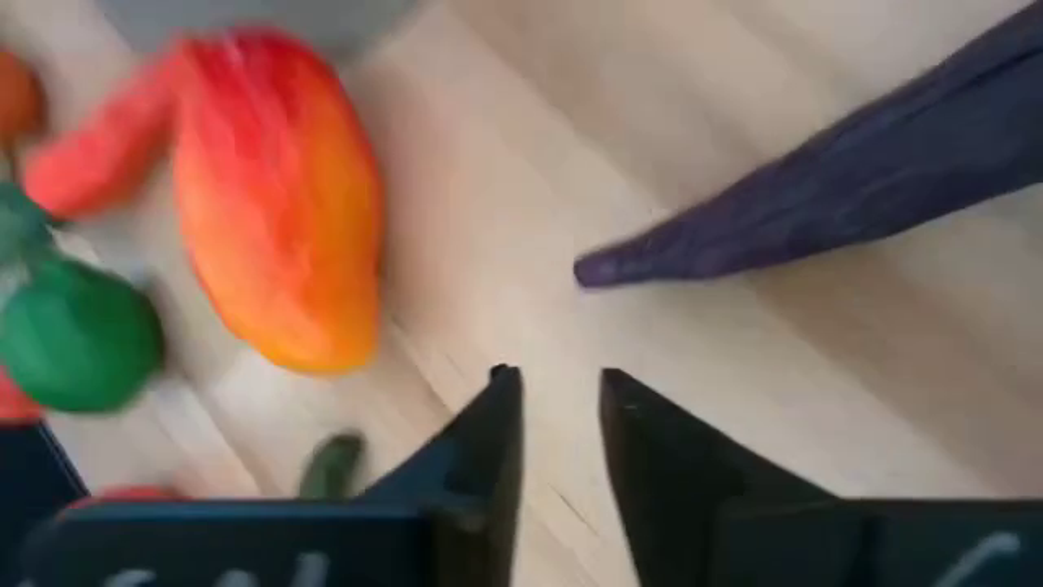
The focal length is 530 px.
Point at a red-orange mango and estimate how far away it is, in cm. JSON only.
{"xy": [279, 194], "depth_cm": 16.5}
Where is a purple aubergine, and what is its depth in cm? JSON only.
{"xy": [848, 172], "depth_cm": 12.1}
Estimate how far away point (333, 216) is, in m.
0.173
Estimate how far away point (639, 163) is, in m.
0.155
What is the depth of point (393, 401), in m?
0.223
